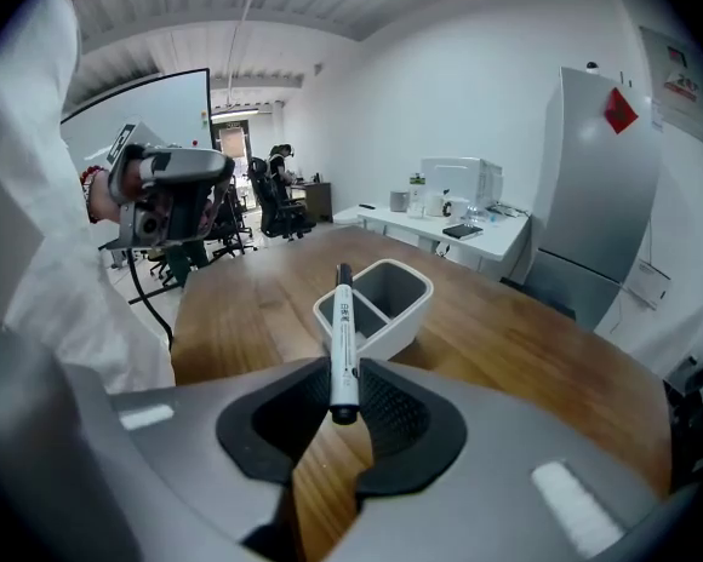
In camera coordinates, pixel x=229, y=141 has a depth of 364.5 cm.
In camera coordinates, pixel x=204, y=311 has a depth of 30.3 cm.
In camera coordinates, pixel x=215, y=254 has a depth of 221.7 cm.
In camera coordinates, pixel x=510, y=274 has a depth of 112.0 cm.
